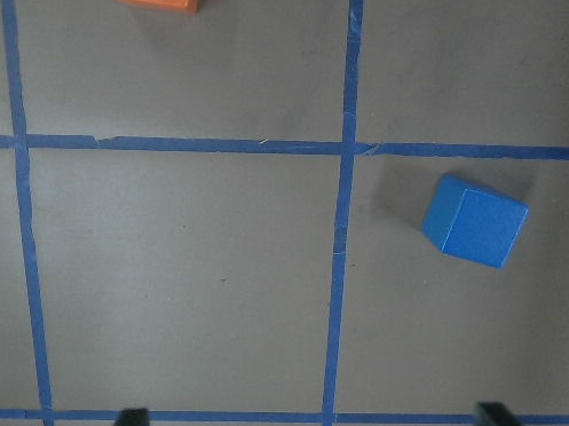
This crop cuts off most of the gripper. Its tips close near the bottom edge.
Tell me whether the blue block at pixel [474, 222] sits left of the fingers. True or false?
false

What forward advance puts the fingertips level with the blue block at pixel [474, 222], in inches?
Looks like 8.4 inches.

